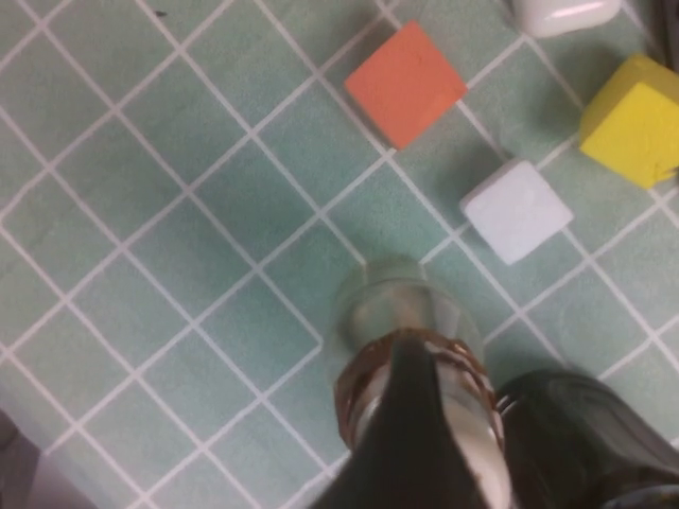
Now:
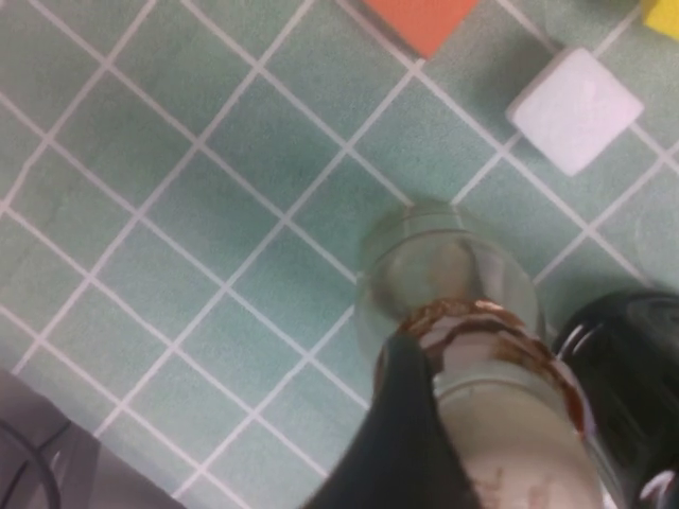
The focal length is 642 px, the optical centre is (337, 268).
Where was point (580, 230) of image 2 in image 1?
[513, 312]
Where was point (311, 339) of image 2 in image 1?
[266, 382]
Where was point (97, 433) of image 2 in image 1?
[48, 451]
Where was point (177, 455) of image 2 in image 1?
[121, 479]
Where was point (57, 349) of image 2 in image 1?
[22, 363]
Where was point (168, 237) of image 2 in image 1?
[146, 271]
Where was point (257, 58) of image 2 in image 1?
[252, 126]
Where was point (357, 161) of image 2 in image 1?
[327, 226]
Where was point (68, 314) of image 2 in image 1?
[38, 331]
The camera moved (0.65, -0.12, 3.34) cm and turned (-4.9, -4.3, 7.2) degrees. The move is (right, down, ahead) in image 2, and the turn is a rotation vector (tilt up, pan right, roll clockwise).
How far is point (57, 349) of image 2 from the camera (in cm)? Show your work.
In image 1: (22, 363)
Lens distortion: small
With the camera's turn undone = (22, 363) rotated by (4.9, 4.3, -7.2) degrees = (93, 339)
Parallax in x = 93 - 57 = 36 px
Pixels from centre = 93 - 337 = -244 px
Depth = (focal length * move right - pixels from centre * move ahead) / parallax = (642 * 0.65 - (-244) * 3.34) / 36 = (417.3 - (-814.96)) / 36 = 1232.26 / 36 = 34.2 cm
